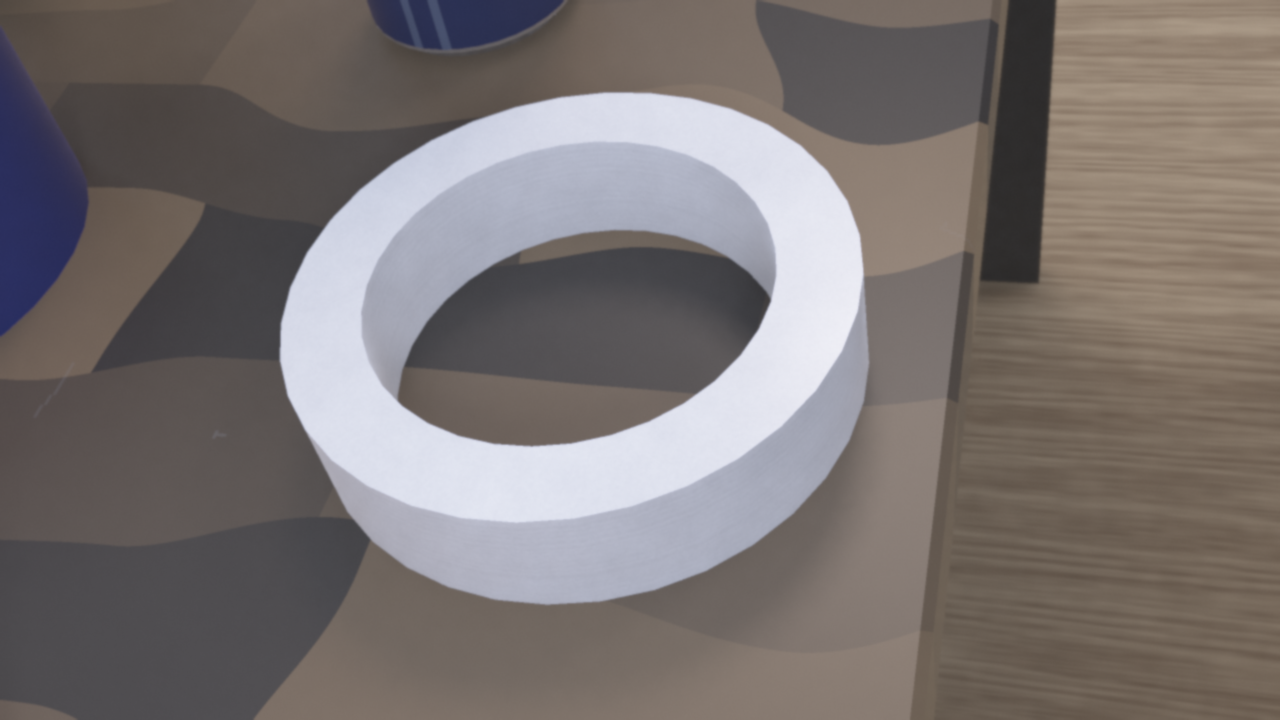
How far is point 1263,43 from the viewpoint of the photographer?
1334 millimetres

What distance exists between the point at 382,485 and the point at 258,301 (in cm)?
8.6

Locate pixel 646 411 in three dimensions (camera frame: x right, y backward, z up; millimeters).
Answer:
(1, -275, -10)

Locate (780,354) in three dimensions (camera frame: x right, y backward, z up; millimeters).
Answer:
(23, -247, 1)

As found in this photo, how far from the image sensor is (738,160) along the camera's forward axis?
11.08 inches

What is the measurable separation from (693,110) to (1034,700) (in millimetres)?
748

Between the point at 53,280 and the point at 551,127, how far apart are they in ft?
0.389

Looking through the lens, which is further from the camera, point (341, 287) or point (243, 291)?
point (243, 291)

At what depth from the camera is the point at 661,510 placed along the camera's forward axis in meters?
0.235

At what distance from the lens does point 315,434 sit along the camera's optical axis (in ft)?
0.826

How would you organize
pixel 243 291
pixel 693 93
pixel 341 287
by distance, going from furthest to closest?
pixel 693 93, pixel 243 291, pixel 341 287

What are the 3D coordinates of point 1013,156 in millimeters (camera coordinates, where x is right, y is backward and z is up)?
(275, -1093, 150)

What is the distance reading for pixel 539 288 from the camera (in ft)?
0.989

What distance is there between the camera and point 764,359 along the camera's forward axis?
0.811 feet

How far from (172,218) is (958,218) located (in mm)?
174

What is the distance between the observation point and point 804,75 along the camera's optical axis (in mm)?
334

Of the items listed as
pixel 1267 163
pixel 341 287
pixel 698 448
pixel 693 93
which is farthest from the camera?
pixel 1267 163

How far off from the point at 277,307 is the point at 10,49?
8.3cm

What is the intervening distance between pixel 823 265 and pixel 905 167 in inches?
2.32

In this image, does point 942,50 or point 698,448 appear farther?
point 942,50

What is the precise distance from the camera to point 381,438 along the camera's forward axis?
0.816ft

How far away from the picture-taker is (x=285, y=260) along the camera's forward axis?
0.319 meters

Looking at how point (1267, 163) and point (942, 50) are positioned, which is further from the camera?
point (1267, 163)
